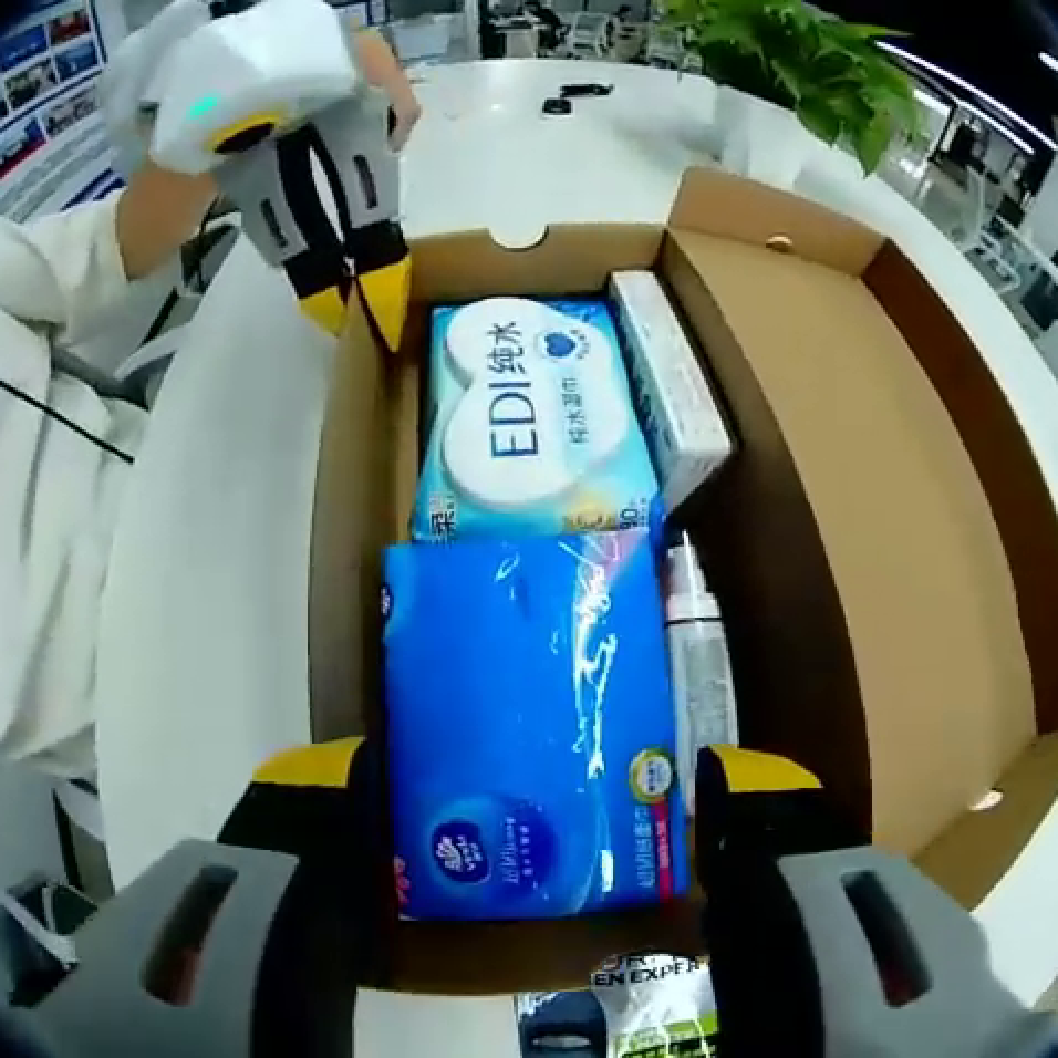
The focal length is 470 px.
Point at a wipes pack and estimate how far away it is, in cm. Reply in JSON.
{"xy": [534, 452], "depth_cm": 16.9}
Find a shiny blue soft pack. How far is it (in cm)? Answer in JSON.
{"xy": [534, 795], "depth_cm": 12.5}
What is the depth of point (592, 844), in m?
0.118
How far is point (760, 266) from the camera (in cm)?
18.7
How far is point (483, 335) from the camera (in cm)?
19.3
